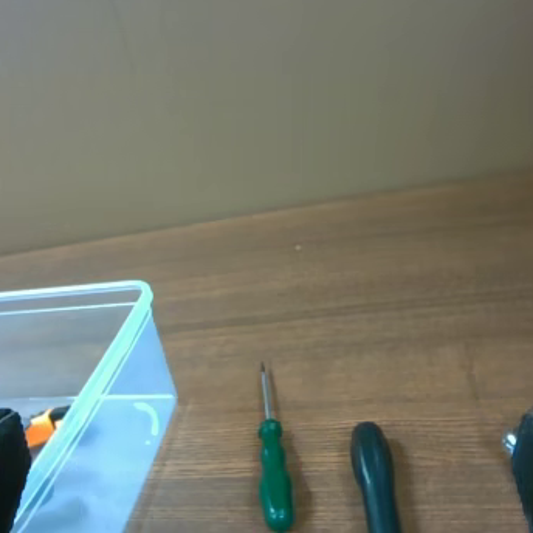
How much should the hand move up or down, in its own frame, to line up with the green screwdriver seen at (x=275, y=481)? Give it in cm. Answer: 16.3 cm down
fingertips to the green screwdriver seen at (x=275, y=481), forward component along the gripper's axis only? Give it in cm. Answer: 13.2 cm
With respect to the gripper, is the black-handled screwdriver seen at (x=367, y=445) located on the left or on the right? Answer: right
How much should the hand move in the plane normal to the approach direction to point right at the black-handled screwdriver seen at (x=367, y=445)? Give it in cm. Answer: 5.3 cm to the right, then 14.8 cm down
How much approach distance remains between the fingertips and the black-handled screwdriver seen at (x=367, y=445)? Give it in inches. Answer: 5.7 in
